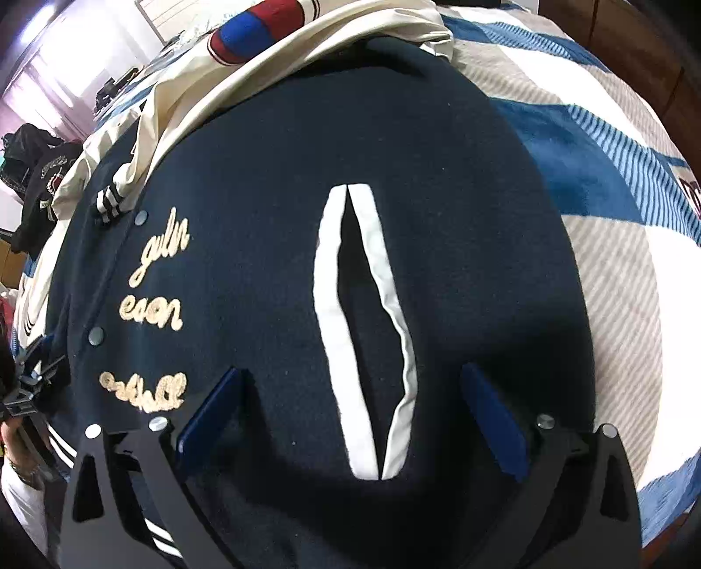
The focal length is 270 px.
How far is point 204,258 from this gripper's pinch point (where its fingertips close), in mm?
98

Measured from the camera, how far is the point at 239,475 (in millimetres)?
92

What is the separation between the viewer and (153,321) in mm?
126

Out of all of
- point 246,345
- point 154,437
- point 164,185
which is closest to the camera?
point 154,437

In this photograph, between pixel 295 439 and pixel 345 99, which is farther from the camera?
pixel 345 99

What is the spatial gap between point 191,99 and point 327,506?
0.337m

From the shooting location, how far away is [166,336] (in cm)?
11.9

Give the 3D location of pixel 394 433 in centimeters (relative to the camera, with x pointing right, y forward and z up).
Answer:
(1.6, 9.0, -5.3)

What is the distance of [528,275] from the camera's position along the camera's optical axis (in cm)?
10.1

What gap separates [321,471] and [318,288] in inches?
2.99

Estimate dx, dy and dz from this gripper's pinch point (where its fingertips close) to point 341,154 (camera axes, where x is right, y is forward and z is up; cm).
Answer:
(-0.7, 0.8, 11.4)

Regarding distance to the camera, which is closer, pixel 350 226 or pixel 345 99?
pixel 350 226

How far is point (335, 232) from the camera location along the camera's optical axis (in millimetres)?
120

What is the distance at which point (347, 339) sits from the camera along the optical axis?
103 mm

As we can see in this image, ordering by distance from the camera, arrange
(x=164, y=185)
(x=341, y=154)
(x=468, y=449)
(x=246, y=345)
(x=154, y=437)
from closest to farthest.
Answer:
1. (x=154, y=437)
2. (x=468, y=449)
3. (x=246, y=345)
4. (x=341, y=154)
5. (x=164, y=185)

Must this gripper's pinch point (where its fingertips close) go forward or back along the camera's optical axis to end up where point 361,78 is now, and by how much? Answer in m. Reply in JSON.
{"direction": "forward", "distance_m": 0.031}

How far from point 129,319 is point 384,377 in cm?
16.4

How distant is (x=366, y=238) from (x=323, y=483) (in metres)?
0.105

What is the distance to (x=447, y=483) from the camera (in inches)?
3.16

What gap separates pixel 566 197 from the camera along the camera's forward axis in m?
0.109

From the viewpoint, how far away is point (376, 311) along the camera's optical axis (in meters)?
0.106

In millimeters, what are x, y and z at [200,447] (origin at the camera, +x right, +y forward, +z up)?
(-50, 67, -51)

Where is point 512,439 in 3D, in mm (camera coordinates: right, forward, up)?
(49, 63, -45)

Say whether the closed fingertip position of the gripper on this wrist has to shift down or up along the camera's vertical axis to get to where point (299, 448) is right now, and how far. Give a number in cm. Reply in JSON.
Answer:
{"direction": "down", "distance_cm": 2.6}

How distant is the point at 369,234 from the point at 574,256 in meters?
0.104

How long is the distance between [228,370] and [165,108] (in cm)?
27.1

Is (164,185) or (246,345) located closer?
(246,345)
